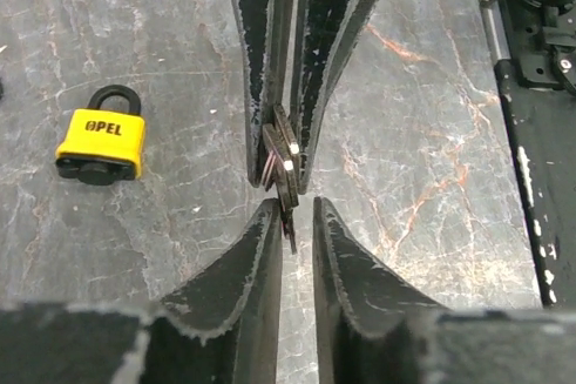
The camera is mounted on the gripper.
Which image direction, right or left, takes a centred tool toward the yellow-and-black padlock?
Options: left | right
left
Should the camera swing left or right to carry the yellow-and-black padlock away from the centre of the view?
Options: left | right
right
